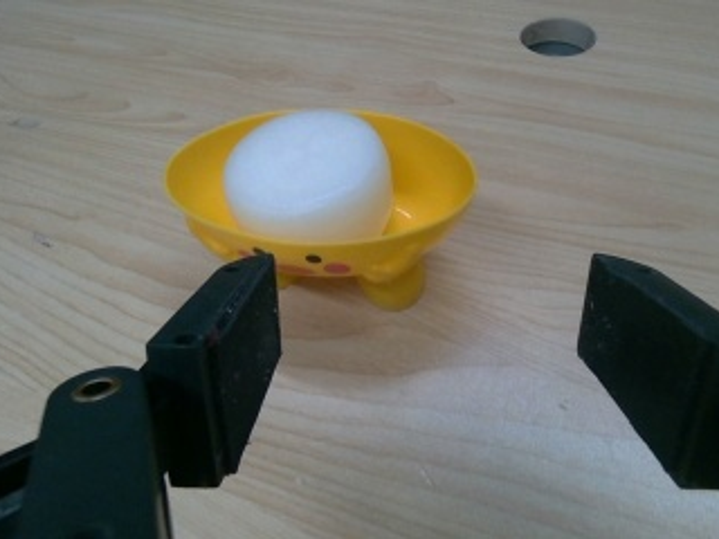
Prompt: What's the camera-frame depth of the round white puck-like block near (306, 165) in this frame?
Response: I'd estimate 18 centimetres.

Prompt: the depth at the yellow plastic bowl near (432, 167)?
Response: Depth: 21 centimetres.

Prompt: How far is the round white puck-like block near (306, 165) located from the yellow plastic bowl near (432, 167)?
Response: ~6 centimetres

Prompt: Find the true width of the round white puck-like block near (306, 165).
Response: It's about 6 centimetres across.

